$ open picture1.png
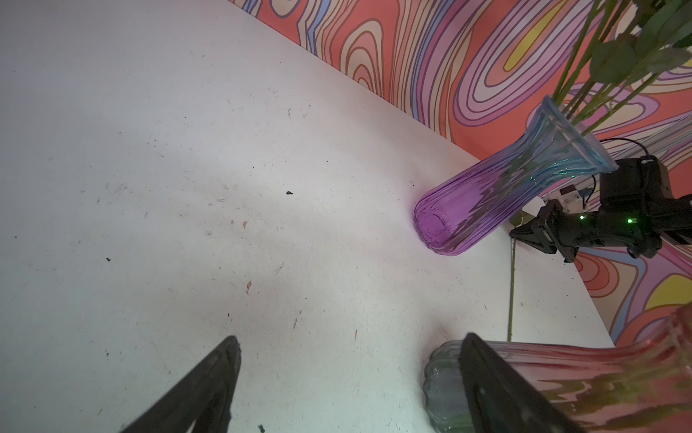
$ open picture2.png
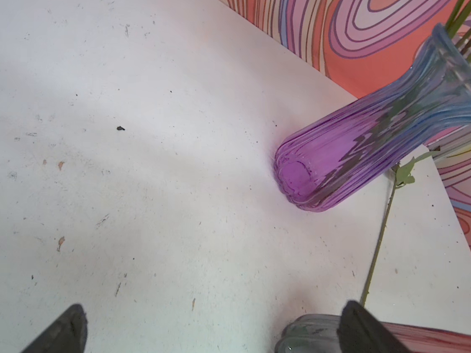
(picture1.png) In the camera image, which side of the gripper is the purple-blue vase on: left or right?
right
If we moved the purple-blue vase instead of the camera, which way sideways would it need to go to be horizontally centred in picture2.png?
left
